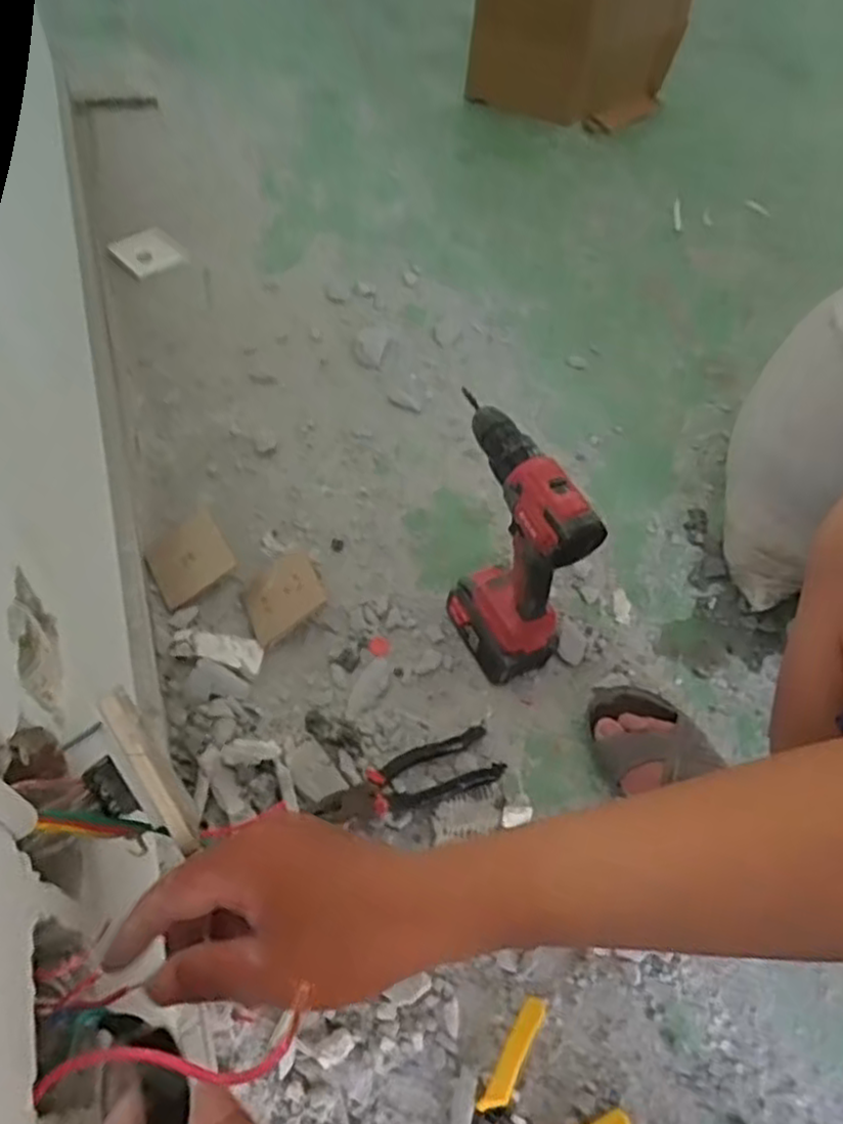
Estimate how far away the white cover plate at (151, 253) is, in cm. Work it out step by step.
Edge pixels: (106, 247), (186, 261)
Real size ≈ 12.5 cm
Size in the image = √((186 - 106)² + (261 - 247)²) = 81 px
Focal length ≈ 730 px
Distance = focal length × real size / size in the image = 730 × 12.5 / 81 = 112.7 cm
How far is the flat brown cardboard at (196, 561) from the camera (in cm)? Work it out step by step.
Edge pixels: (155, 585), (224, 537)
Real size ≈ 9.2 cm
Size in the image = √((224 - 155)² + (585 - 537)²) = 84 px
Distance = focal length × real size / size in the image = 730 × 9.2 / 84 = 80.0 cm
